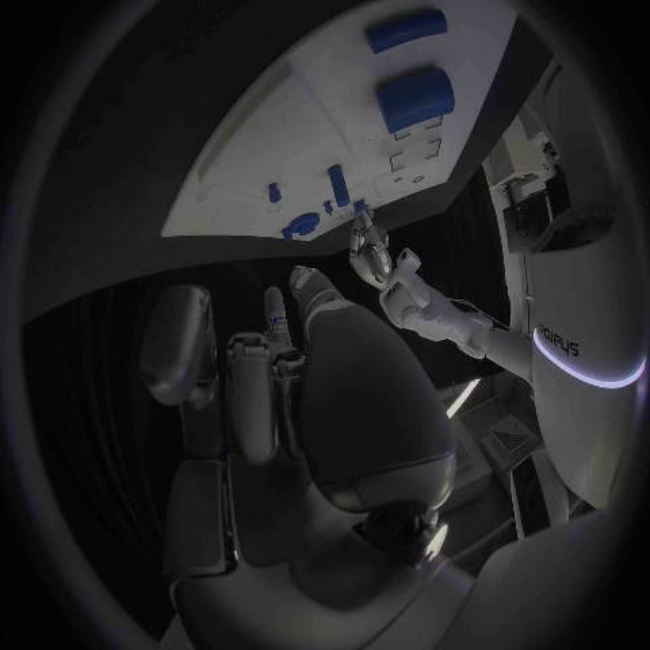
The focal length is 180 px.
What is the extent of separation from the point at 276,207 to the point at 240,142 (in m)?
0.15

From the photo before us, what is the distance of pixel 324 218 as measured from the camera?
1.196 ft

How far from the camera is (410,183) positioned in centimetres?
28.4

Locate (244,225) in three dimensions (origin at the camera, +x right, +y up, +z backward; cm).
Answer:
(-12.2, 12.6, -26.0)

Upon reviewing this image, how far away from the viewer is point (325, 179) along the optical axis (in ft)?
0.67

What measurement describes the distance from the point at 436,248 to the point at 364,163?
1291 millimetres

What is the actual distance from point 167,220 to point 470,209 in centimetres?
167.9

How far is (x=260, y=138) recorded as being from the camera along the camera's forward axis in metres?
0.11

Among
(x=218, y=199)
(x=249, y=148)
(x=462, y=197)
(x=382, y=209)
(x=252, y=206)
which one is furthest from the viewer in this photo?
(x=462, y=197)

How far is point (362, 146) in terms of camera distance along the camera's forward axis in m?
0.17

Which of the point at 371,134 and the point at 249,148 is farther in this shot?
the point at 371,134

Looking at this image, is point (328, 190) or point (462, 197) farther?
point (462, 197)

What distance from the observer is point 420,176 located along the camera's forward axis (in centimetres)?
26.1

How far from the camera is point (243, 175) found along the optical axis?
0.454 feet

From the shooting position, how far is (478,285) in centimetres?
110.4

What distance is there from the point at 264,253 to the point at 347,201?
0.34 meters

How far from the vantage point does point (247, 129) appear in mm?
93

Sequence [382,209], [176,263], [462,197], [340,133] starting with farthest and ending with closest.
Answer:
[462,197] > [382,209] > [176,263] > [340,133]

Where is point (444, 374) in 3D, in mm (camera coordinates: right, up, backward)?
(1107, -360, -1392)

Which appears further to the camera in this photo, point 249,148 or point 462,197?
point 462,197

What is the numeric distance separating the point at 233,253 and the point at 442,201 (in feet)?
2.07

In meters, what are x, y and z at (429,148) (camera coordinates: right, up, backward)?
(0.132, 0.171, -0.158)

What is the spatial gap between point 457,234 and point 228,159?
5.055ft
